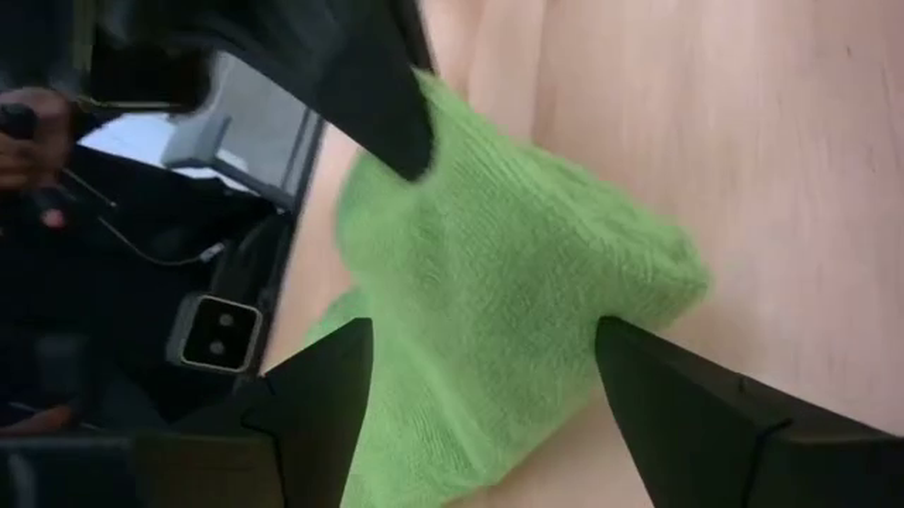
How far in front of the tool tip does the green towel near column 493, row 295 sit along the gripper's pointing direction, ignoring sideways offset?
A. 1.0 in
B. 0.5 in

B

